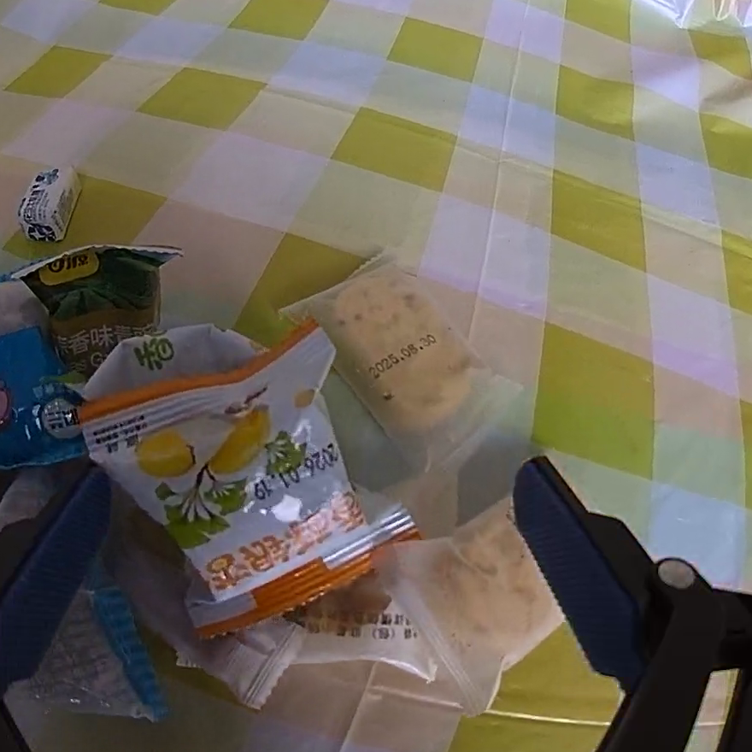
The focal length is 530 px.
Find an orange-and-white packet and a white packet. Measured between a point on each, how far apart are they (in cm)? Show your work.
Orange-and-white packet: pixel (214, 433), depth ≈ 10.6 cm
White packet: pixel (403, 360), depth ≈ 16.2 cm
Gap in the image plane ≈ 5.0 cm
Depth gap = 16.2 - 10.6 = 5.6 cm
Total distance = sqrt(gap in the image plane^2 + depth gap^2) = sqrt(5.0^2 + 5.6^2) = 7.5 cm
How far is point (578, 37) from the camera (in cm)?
31.1
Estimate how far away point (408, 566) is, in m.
0.117
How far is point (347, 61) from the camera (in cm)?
29.8
